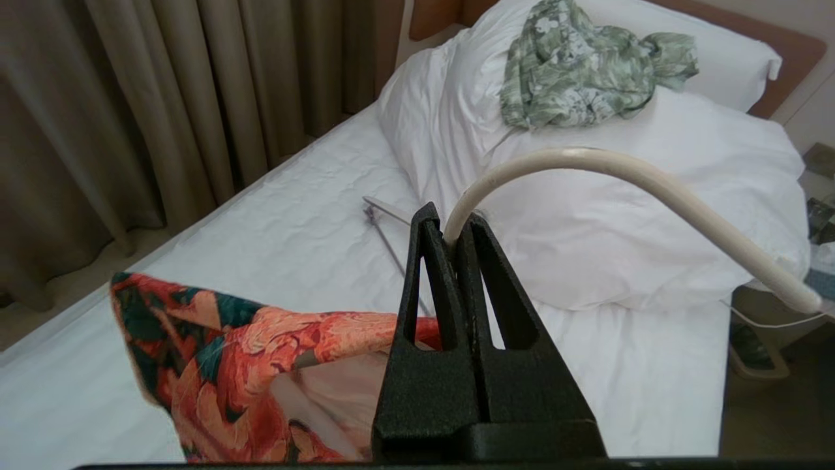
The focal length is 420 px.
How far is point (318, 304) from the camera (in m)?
0.896
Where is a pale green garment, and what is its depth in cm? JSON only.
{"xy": [587, 72], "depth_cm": 85.8}
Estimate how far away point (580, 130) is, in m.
0.877
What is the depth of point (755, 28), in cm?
121.9
